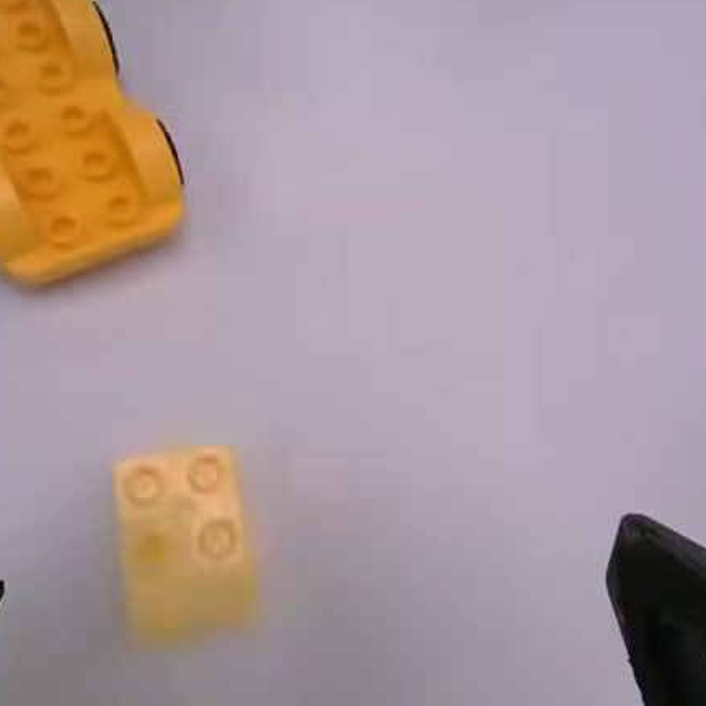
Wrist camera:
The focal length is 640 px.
lateral move to align with the brick at (183, 542) (cm; use signs: + is right):
-2.9
the brick at (183, 542) z-depth (cm):
15.6
